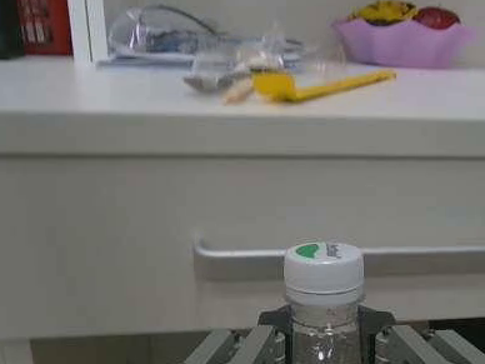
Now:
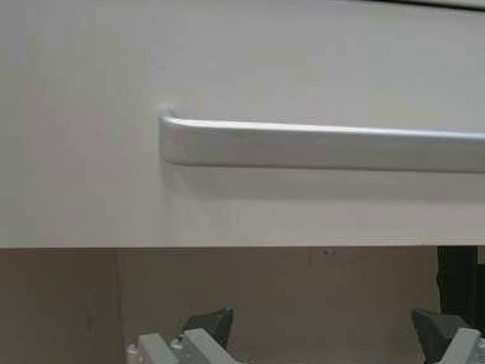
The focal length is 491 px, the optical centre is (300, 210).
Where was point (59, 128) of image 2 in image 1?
[123, 255]
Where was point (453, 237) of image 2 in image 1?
[417, 315]
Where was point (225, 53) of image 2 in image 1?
[239, 199]
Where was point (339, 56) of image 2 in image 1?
[322, 196]
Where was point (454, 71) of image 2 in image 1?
[409, 200]
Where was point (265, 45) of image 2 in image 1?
[268, 192]
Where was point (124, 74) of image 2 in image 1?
[168, 218]
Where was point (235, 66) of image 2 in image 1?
[247, 207]
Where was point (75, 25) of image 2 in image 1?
[135, 189]
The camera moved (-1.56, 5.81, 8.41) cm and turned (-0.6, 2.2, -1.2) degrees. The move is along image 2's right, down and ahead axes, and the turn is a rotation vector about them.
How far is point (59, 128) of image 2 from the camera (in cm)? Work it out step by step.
Match in image 1: (123, 255)
Lens distortion: small
With the camera's turn undone = (123, 255) rotated by (0.6, -2.2, 1.2) degrees = (101, 246)
Parallax in y = 246 - 128 = 118 px
Pixels from centre = 246 - 210 = 36 px
Depth = (focal length * move down - pixels from centre * move ahead) / parallax = (491 * 5.81 - 36 * 8.41) / 118 = (2852.71 - 302.76) / 118 = 2549.95 / 118 = 21.6 cm
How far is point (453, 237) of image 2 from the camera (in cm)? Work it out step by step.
Match in image 1: (417, 315)
Lens distortion: small
With the camera's turn undone = (417, 315) rotated by (0.6, -2.2, 1.2) degrees = (395, 311)
Parallax in y = 311 - 237 = 74 px
Pixels from centre = 311 - 210 = 101 px
Depth = (focal length * move down - pixels from centre * move ahead) / parallax = (491 * 5.81 - 101 * 8.41) / 74 = (2852.71 - 849.41) / 74 = 2003.3 / 74 = 27.1 cm
